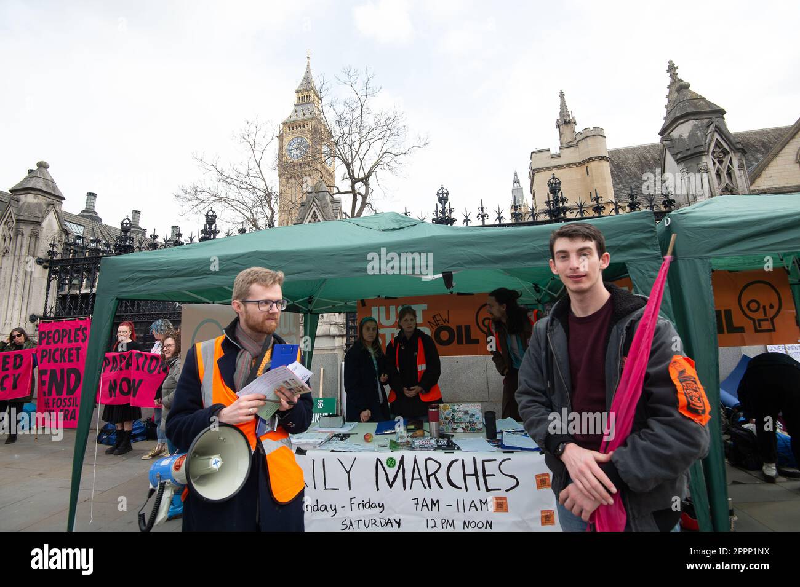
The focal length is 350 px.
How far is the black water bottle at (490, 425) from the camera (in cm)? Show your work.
Edges: (489, 410), (491, 441)
True size ≈ 30.3 cm
Size in the image = √((491 − 489)² + (441 − 410)²) = 31 px
Distance = focal length × true size ÷ size in the image = 350 × 30.3 ÷ 31 = 342.1 cm
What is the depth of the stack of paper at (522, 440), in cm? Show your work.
Edges: (500, 443), (538, 446)
True size ≈ 34.6 cm
Size in the image = √((538 − 500)² + (446 − 443)²) = 38 px
Distance = focal length × true size ÷ size in the image = 350 × 34.6 ÷ 38 = 318.7 cm
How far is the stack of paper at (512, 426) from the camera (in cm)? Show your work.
Edges: (496, 427), (523, 427)
True size ≈ 30.1 cm
Size in the image = 523 − 496 = 27 px
Distance = focal length × true size ÷ size in the image = 350 × 30.1 ÷ 27 = 390.2 cm
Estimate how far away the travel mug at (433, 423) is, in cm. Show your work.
Edges: (433, 404), (434, 439)
True size ≈ 34.1 cm
Size in the image = √((434 − 433)² + (439 − 404)²) = 35 px
Distance = focal length × true size ÷ size in the image = 350 × 34.1 ÷ 35 = 341.0 cm
